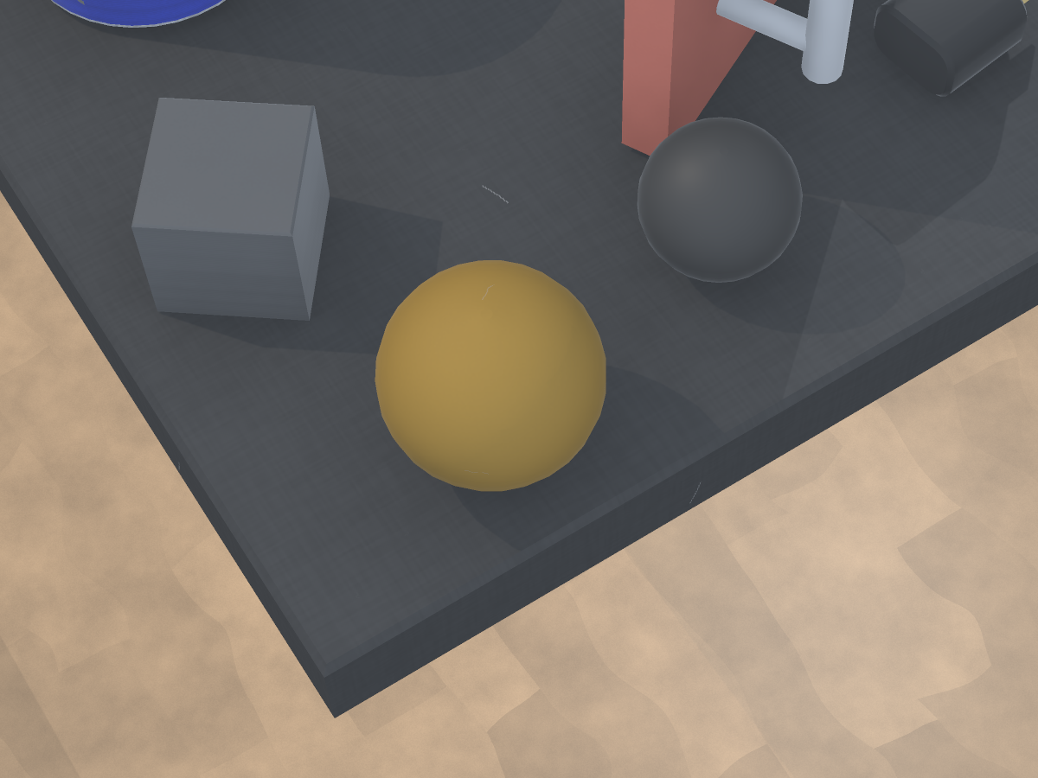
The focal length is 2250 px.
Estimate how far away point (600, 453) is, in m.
0.572
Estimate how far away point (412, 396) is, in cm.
53.0
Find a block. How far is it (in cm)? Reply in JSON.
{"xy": [233, 208], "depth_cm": 56.3}
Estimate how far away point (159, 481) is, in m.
1.589
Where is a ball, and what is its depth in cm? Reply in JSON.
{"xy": [490, 375], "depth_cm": 52.3}
